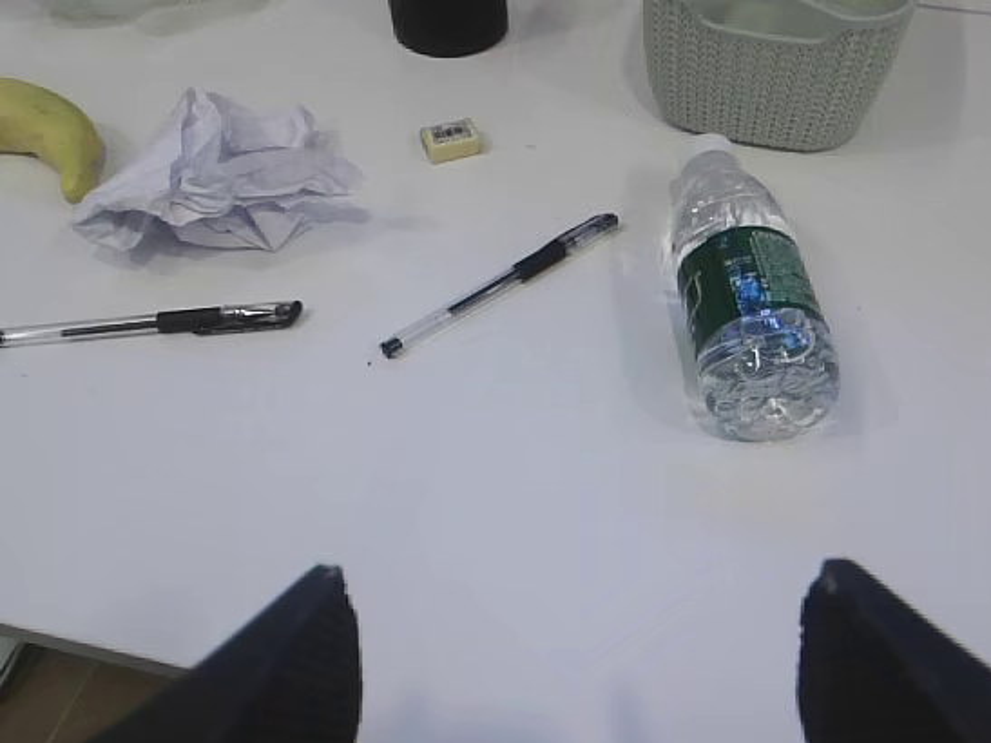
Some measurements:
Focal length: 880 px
lateral correction for the small eraser near (453, 140): left: 2.5 inches
the bottle near (767, 361) from gripper fingertips: 9.9 inches
L/R of the paper near (230, 176) w.r.t. gripper: left
approach-axis distance from the fingertips to the paper near (230, 176): 13.1 inches
